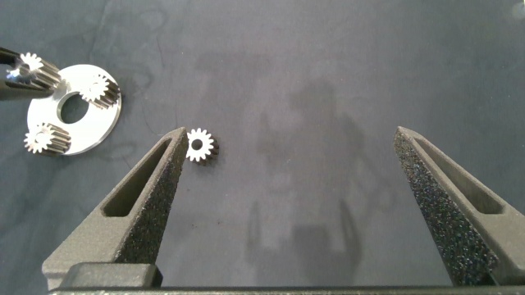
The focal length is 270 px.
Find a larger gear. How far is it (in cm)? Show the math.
Location: (35, 72)
Edges: (32, 85), (40, 57)
Span in the image = √((40 - 32)² + (85 - 57)²) = 29 px
Physical span ≈ 3.9 cm
Distance = focal length · physical span / span in the image = 270 · 3.9 / 29 = 36.3 cm
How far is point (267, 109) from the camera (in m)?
0.36
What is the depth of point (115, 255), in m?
0.07
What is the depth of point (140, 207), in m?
0.08
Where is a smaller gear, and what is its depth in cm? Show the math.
Location: (203, 148)
Edges: (202, 164), (203, 129)
Span in the image = √((203 - 202)² + (164 - 129)²) = 35 px
Physical span ≈ 4.3 cm
Distance = focal length · physical span / span in the image = 270 · 4.3 / 35 = 33.2 cm
